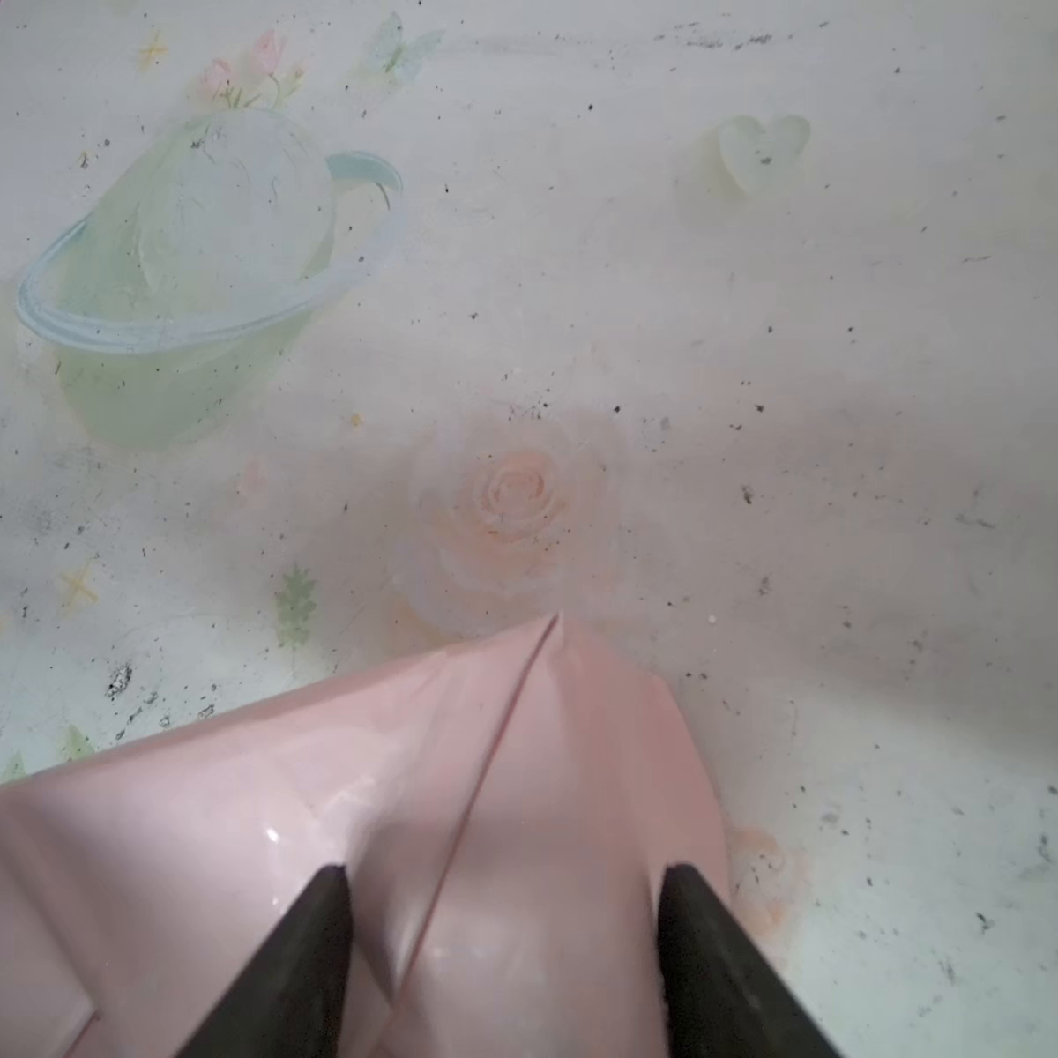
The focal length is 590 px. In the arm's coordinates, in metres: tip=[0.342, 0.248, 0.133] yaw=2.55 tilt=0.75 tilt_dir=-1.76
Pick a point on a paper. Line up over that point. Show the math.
Paper: pixel (242, 825)
Going straight down, the gripper lands at: (499, 900)
Offset right in the image ≈ -0.044 m
Offset up in the image ≈ 0.010 m
Image right, in the arm's axes = (cos(yaw), sin(yaw)) = (cos(2.55), sin(2.55)) = (-0.830, 0.558)
Image up, in the arm's axes = (-sin(yaw), cos(yaw)) = (-0.558, -0.830)
Move = offset right × image right + offset up × image up = -0.044 × (-0.830, 0.558) + 0.010 × (-0.558, -0.830) = (0.031, -0.033) m
Target = tip + move = (0.342, 0.248) + (0.031, -0.033) = (0.373, 0.215) m
Distance to move = √(0.031² + (-0.033)²) = 0.045 m
Lined up before the move (within 0.02 m)? 0.045 ≥ 0.02, so no
